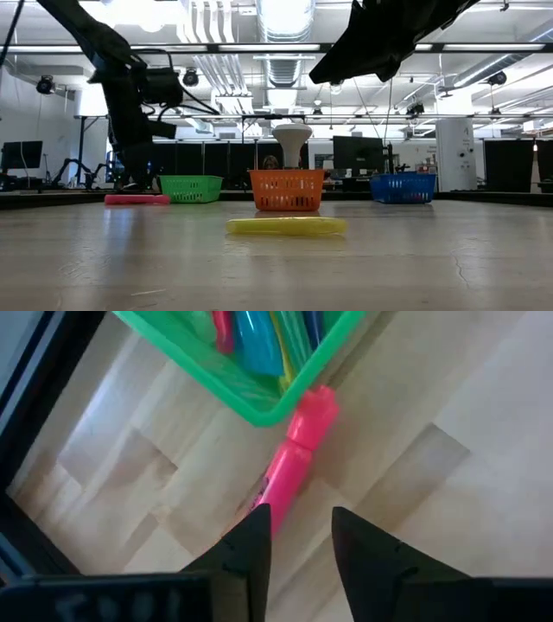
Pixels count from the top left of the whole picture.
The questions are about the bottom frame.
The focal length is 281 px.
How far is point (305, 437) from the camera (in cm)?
12.2
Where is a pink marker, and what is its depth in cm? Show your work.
Location: (296, 455)
Edges: (277, 451), (309, 467)
Size in pixels = √((309 − 277)² + (467 − 451)²) = 36 px
Real size ≈ 1.6 cm
Distance from the camera = focal length × real size ÷ size in pixels = 281 × 1.6 ÷ 36 = 12.5 cm
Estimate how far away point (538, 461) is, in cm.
11.3
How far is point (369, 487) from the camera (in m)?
0.129
